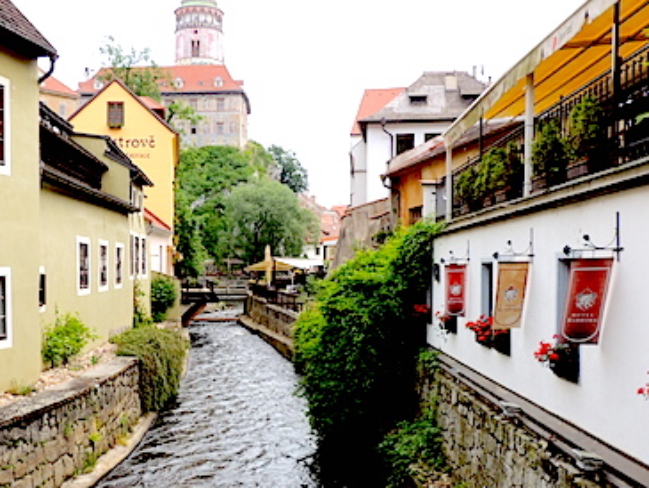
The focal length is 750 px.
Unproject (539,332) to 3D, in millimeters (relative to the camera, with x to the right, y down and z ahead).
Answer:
(2400, 998, 8579)

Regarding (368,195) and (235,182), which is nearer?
(368,195)

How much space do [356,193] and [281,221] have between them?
817 inches

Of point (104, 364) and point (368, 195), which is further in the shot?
point (368, 195)

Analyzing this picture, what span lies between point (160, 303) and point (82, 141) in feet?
47.6

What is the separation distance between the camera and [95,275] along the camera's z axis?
19.4m

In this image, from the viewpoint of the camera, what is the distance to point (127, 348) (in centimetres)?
1866

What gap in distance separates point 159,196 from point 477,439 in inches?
1307

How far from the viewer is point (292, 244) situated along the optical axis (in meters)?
63.4

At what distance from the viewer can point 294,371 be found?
27.8 m

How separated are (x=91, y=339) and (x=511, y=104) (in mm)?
11077

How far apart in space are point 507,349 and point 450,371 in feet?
7.66

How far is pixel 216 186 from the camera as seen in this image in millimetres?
66865

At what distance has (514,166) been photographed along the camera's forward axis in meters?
10.7

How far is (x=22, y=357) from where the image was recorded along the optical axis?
1258cm

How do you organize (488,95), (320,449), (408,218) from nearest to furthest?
(488,95) < (320,449) < (408,218)

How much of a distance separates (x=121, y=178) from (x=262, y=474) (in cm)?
1215

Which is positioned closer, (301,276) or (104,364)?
(104,364)

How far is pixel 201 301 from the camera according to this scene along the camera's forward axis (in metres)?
48.0

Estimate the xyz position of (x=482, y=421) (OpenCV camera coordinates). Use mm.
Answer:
(2024, 2282, 9688)

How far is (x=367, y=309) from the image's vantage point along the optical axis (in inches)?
567

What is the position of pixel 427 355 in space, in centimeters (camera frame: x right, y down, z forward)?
(188, 205, 1385)

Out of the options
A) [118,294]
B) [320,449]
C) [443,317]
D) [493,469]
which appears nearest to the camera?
[493,469]
